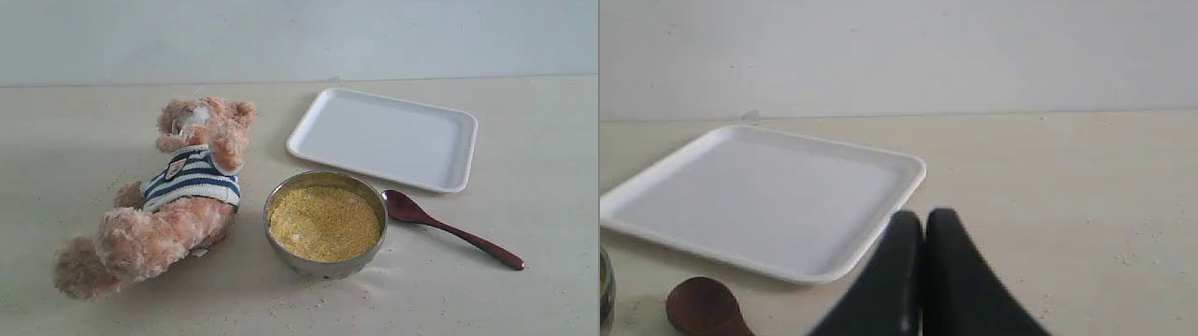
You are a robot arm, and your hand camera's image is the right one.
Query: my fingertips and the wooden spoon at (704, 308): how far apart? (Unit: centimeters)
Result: 34.1
